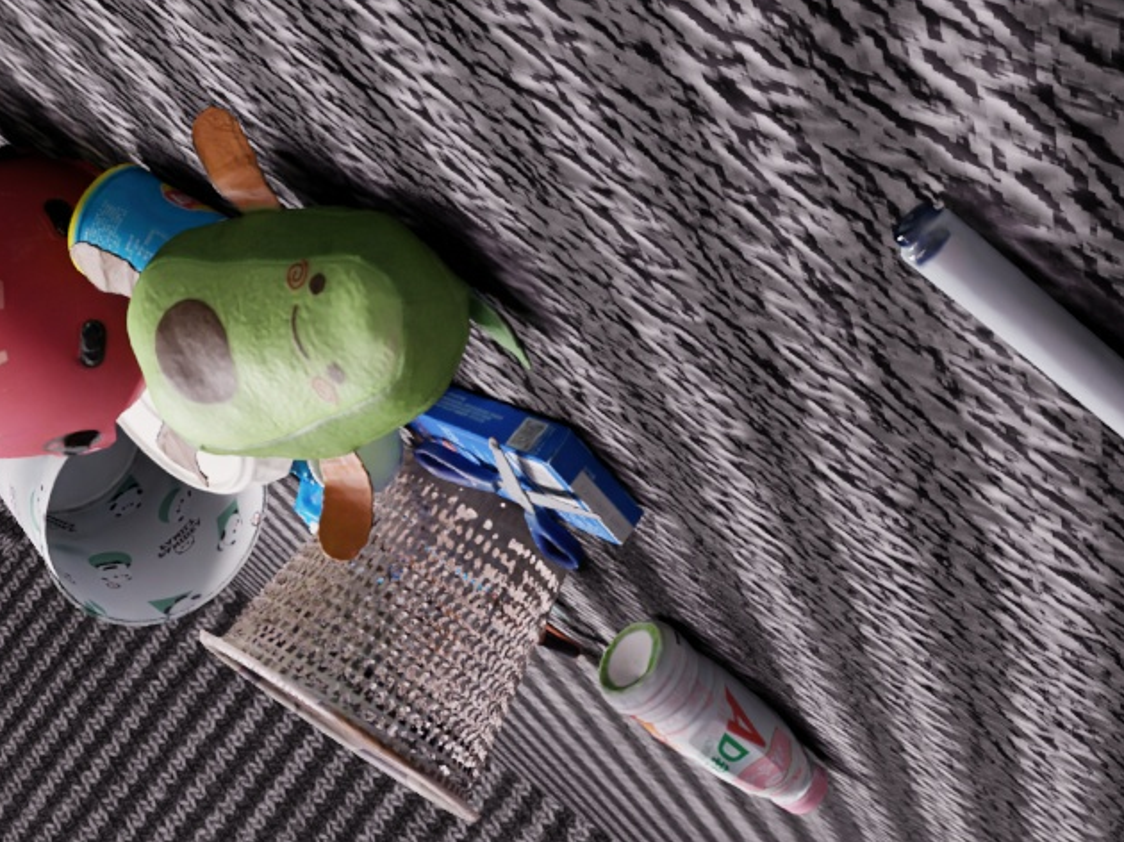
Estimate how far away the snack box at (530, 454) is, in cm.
94.0
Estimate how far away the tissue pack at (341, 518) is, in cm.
147.3
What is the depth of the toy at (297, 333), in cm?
79.5
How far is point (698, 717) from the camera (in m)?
1.12
